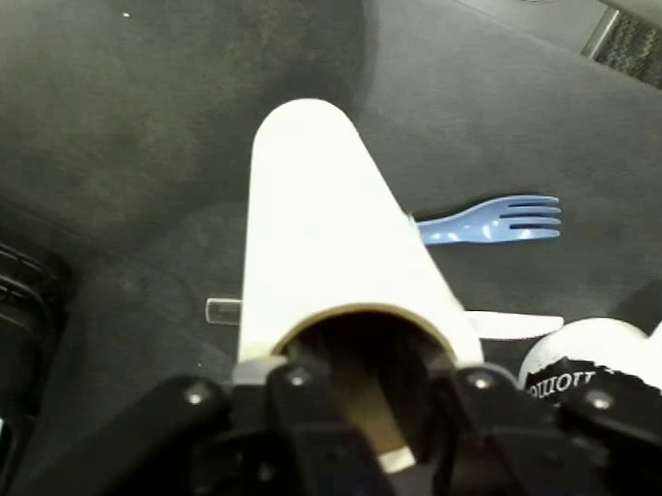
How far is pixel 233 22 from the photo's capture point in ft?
1.206

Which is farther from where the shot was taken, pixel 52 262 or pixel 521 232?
pixel 521 232

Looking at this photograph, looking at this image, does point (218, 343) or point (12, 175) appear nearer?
point (12, 175)

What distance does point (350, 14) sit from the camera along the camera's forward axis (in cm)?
37.0

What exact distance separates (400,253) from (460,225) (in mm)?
250

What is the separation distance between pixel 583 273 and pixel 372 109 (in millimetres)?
162

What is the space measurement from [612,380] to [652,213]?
106 mm

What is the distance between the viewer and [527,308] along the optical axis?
0.438 m

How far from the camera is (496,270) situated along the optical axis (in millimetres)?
427

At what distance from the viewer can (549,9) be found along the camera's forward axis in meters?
1.263

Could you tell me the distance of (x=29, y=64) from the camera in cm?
36.8

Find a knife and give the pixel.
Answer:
(508, 323)

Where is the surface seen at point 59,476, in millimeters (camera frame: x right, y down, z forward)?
(-39, 33, 92)

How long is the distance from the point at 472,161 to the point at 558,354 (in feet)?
0.420

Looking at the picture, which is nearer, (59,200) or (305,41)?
(305,41)

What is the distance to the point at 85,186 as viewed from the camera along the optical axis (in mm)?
395

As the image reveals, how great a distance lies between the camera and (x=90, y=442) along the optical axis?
105 mm

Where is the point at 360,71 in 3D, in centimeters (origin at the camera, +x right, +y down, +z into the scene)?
(1.5, -9.6, 38.1)
